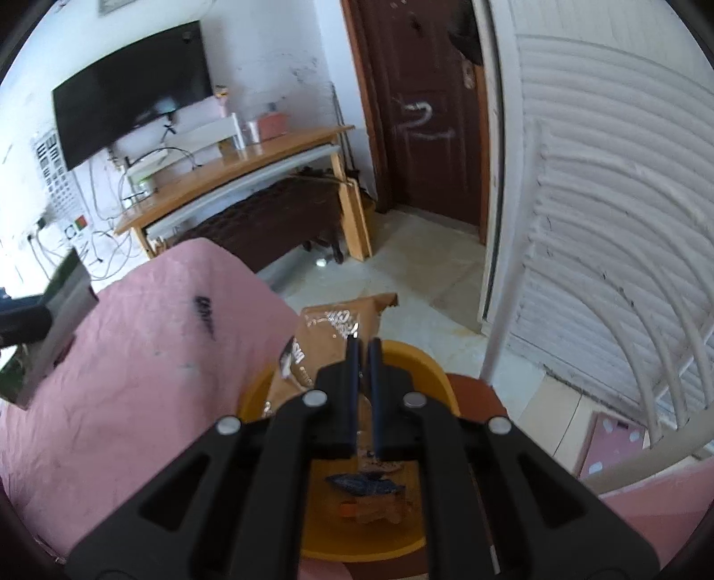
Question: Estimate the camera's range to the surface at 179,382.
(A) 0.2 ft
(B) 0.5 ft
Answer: B

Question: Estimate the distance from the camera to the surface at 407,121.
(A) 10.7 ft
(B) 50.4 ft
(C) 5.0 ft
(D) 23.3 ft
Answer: C

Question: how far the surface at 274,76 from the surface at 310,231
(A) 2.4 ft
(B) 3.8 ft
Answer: B

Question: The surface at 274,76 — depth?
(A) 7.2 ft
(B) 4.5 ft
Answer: B

